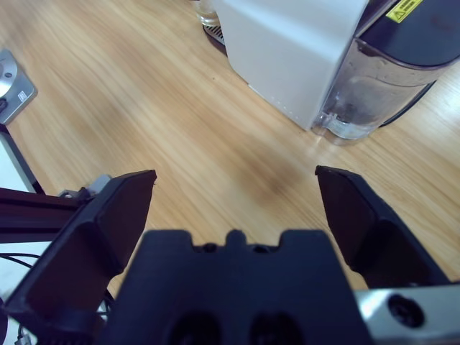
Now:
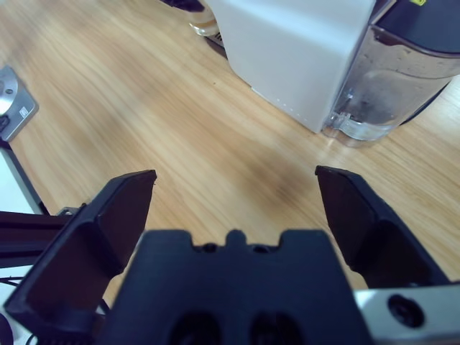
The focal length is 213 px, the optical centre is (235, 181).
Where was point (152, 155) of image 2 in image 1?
[152, 145]
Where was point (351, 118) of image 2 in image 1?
[337, 118]
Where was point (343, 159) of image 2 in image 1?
[330, 155]
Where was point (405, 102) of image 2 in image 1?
[383, 106]
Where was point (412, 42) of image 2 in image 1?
[389, 55]
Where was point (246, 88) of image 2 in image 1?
[243, 84]
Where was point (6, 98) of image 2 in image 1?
[5, 82]
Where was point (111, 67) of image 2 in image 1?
[112, 57]
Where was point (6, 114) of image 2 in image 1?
[4, 97]
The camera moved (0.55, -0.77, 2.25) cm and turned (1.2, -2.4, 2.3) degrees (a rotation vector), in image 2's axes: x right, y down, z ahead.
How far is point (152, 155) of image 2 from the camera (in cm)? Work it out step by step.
Same point in image 1: (152, 145)
Lens distortion: small
Corrected for the turn = (152, 145) rotated by (-1.2, 2.4, -2.3) degrees = (161, 153)
Shift in x = 161 - 152 = 9 px, too small to triangulate
Estimated depth ~ 34.3 cm
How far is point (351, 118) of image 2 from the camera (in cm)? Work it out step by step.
Same point in image 1: (337, 118)
Lens distortion: small
Corrected for the turn = (337, 118) rotated by (-1.2, 2.4, -2.3) degrees = (345, 117)
Shift in x = 345 - 351 = -6 px, too small to triangulate
Estimated depth ~ 23.3 cm
